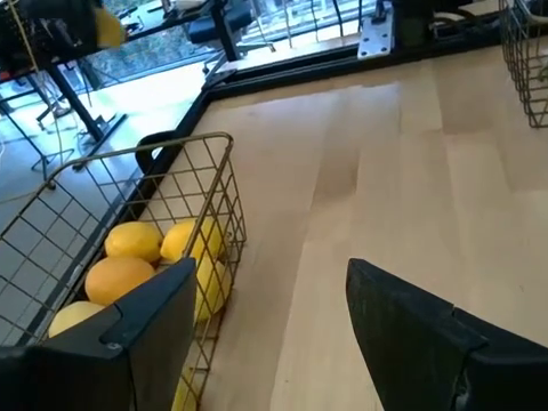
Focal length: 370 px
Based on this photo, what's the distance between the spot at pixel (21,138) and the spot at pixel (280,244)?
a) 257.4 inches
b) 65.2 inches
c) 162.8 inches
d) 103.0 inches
c)
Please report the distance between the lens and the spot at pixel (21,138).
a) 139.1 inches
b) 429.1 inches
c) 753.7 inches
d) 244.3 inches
a)
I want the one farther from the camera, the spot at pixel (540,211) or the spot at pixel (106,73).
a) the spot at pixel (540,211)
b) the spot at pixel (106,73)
b)
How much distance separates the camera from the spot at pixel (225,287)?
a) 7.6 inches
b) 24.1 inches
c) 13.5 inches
c)
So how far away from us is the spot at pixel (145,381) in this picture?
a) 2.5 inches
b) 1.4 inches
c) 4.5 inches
a)
